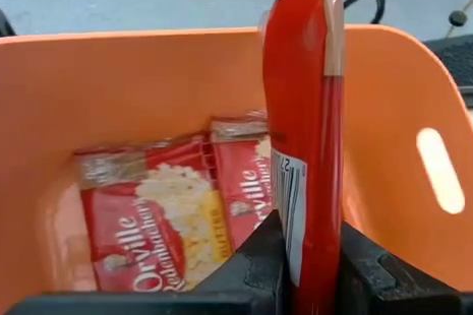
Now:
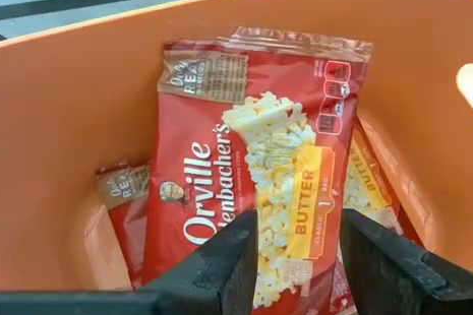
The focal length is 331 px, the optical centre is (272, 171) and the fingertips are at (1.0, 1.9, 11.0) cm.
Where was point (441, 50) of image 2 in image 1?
[410, 110]
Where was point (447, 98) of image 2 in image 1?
[406, 151]
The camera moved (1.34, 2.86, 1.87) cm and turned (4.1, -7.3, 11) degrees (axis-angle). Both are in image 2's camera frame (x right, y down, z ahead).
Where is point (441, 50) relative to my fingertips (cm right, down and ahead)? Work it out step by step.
Same point in image 1: (410, 110)
Lens distortion: small
With the camera's turn undone = (410, 110) rotated by (-4.1, 7.3, -11) degrees = (447, 101)
Disparity in y = 101 − 50 = 51 px
Pixels from centre = 101 − 171 = -70 px
Depth = (focal length × move down − pixels from centre × move ahead) / disparity = (331 × 2.86 − (-70) × 1.87) / 51 = (946.66 − (-130.9)) / 51 = 1077.56 / 51 = 21.1 cm
Right of the camera ≈ 10.9 cm
Down from the camera ≈ -7.9 cm
From the fingertips = (right, down, depth) − fingertips = (10.9, -7.9, 21.1) − (1.0, 1.9, 11.0) = (9.9, -9.8, 10.1) cm
If I closed now, would that point be between the fingertips? no
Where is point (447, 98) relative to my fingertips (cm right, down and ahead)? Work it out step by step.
Same point in image 1: (406, 151)
Lens distortion: small
With the camera's turn undone = (406, 151) rotated by (-4.1, 7.3, -11) degrees = (453, 143)
Disparity in y = 143 − 98 = 45 px
Pixels from centre = 143 − 171 = -28 px
Depth = (focal length × move down − pixels from centre × move ahead) / disparity = (331 × 2.86 − (-28) × 1.87) / 45 = (946.66 − (-52.36)) / 45 = 999.02 / 45 = 22.2 cm
Right of the camera ≈ 11.9 cm
Down from the camera ≈ -5.0 cm
From the fingertips = (right, down, depth) − fingertips = (11.9, -5.0, 22.2) − (1.0, 1.9, 11.0) = (10.9, -6.9, 11.2) cm
If I closed now, would that point be between the fingertips? no
